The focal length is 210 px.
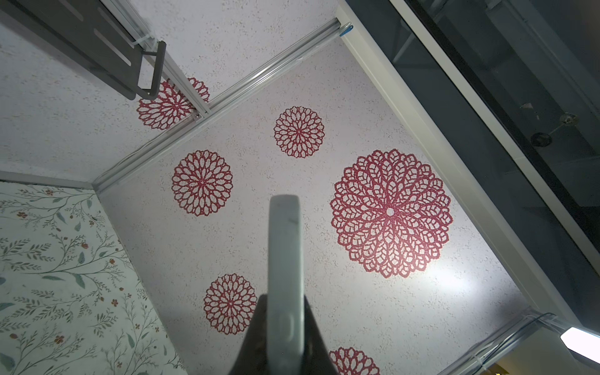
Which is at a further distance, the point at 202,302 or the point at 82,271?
the point at 202,302

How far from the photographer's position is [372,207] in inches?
26.92

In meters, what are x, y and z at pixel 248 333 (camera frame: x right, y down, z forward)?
(-0.011, 0.047, 0.072)

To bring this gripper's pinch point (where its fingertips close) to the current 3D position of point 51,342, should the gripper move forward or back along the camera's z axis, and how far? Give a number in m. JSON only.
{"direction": "forward", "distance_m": 0.273}

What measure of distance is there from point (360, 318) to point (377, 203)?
342 mm

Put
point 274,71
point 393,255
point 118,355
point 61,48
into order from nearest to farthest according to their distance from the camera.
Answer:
point 61,48
point 118,355
point 393,255
point 274,71

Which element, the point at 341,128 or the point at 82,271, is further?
the point at 341,128

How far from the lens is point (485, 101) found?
1.496 m

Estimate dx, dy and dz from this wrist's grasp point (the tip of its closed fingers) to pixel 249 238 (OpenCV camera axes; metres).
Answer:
(-0.107, 0.109, 0.593)

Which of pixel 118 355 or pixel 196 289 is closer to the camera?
pixel 118 355

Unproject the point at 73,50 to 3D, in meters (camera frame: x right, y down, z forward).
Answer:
(-0.264, -0.162, 0.266)

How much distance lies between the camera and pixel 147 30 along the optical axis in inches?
14.95

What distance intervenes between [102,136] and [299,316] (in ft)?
2.373

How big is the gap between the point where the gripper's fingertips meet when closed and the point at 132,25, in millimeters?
478

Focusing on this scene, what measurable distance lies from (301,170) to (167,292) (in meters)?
0.568

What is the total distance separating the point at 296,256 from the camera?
2.65 inches

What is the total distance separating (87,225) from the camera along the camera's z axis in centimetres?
56.0

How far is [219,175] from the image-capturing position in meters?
0.709

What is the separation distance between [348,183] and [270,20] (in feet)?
1.623

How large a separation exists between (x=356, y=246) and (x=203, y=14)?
2.289ft

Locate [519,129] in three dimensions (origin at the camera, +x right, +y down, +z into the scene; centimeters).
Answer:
(166.7, -37.1, 147.6)

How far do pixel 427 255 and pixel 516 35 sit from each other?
1982mm

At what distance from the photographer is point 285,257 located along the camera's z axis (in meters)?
0.067

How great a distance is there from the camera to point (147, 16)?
387 millimetres

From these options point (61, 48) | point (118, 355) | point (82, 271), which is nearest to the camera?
point (61, 48)

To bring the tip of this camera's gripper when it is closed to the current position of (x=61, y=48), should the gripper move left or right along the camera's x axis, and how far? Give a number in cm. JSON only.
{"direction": "left", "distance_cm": 26.8}

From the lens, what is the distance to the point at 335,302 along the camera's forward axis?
2.164 feet
